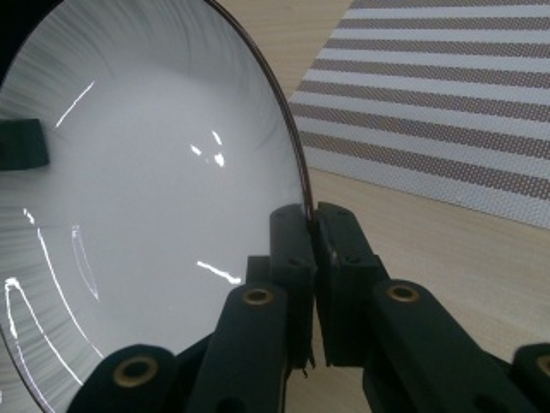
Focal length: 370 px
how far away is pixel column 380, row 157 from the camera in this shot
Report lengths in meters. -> 0.224
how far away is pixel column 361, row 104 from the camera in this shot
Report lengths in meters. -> 0.252
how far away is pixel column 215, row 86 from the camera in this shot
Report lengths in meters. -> 0.151
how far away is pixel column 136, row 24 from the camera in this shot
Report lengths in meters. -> 0.153
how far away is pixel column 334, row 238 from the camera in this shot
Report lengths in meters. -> 0.086
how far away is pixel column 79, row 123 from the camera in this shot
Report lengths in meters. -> 0.181
